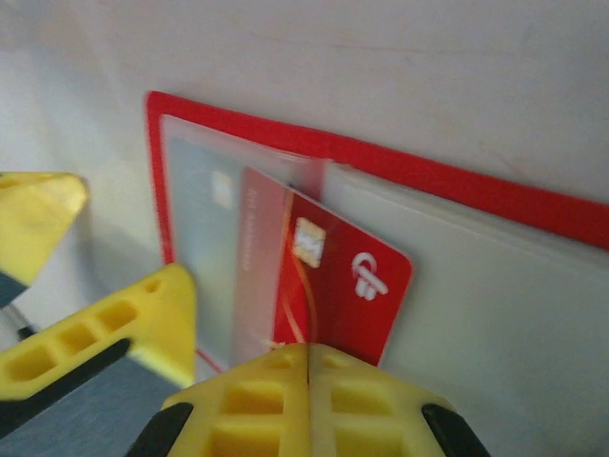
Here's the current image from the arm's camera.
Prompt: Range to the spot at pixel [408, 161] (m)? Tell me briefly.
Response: Somewhere near 0.079m.

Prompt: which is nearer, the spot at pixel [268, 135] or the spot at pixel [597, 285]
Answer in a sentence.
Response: The spot at pixel [597, 285] is closer to the camera.

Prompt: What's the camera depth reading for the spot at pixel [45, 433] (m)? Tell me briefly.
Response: 0.091m, roughly.

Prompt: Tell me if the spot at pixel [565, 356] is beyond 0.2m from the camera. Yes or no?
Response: No.

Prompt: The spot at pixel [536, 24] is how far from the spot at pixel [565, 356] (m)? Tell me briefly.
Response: ~0.059m

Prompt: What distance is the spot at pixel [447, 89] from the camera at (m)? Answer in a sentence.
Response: The camera is 0.071m from the spot at pixel [447, 89].

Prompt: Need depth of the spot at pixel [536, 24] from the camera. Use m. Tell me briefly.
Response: About 0.060m from the camera.

